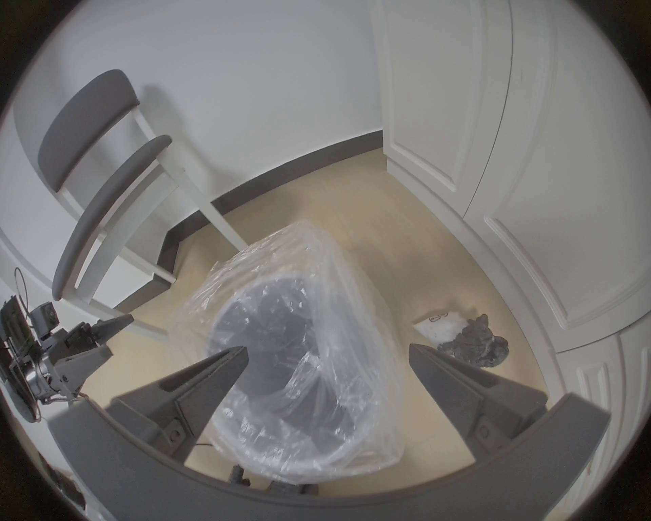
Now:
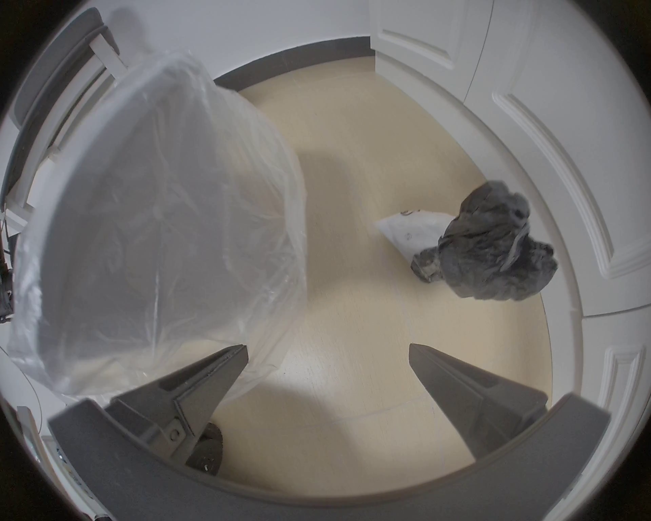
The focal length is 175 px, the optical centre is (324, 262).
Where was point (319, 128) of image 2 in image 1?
[359, 244]
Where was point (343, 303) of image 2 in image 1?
[400, 377]
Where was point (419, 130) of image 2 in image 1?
[431, 237]
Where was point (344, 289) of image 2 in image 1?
[399, 368]
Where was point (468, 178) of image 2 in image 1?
[469, 272]
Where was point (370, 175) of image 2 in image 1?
[404, 286]
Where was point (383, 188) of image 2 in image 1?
[414, 295]
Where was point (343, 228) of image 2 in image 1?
[393, 329]
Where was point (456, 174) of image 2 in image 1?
[460, 272]
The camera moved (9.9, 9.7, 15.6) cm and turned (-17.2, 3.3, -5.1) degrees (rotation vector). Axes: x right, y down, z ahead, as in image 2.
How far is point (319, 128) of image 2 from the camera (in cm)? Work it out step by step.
Same point in image 1: (359, 244)
Lens distortion: too large to triangulate
Estimated depth ≈ 32.6 cm
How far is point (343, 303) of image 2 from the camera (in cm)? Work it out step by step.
Same point in image 1: (400, 377)
Lens distortion: too large to triangulate
Estimated depth ≈ 23.1 cm
